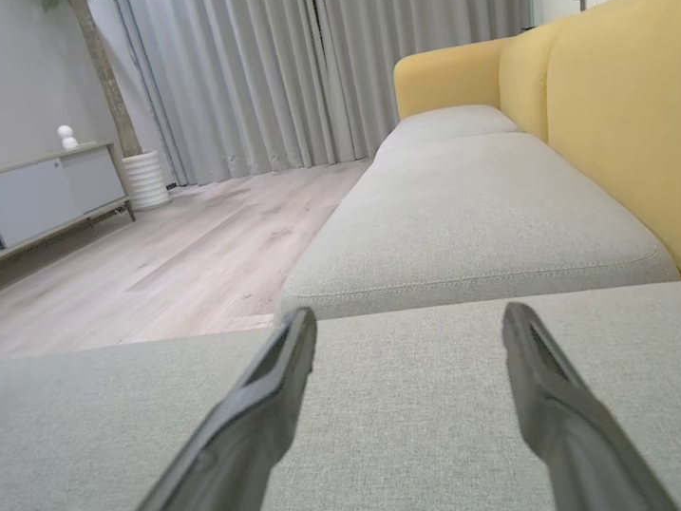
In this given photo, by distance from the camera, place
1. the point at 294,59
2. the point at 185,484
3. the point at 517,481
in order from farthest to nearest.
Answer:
the point at 294,59 > the point at 517,481 > the point at 185,484

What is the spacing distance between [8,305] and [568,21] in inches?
90.79

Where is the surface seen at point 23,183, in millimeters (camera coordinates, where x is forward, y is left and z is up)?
(2383, 1469, 330)

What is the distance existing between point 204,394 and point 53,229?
2.51 metres

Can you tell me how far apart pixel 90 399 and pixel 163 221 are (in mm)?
2661

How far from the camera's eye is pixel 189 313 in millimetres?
1551

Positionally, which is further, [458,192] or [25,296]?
[25,296]

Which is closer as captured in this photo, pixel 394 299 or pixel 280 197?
pixel 394 299

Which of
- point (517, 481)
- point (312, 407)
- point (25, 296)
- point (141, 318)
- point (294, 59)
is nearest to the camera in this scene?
point (517, 481)

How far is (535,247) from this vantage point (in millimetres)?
598

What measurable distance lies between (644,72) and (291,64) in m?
3.28

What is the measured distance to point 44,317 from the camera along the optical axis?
5.925ft

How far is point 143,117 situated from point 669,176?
153.70 inches

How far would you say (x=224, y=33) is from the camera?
3664 mm

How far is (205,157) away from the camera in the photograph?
13.247 ft

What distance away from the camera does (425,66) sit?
2646 mm

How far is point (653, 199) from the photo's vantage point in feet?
2.14

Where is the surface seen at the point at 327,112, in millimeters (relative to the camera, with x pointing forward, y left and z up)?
(3704, 92, 1093)

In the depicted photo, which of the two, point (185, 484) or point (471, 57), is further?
point (471, 57)

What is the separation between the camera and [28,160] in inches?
95.91

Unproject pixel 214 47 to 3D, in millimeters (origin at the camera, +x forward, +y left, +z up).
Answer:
(3721, 927, 1545)

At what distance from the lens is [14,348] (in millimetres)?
1593

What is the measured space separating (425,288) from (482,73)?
229.3 cm
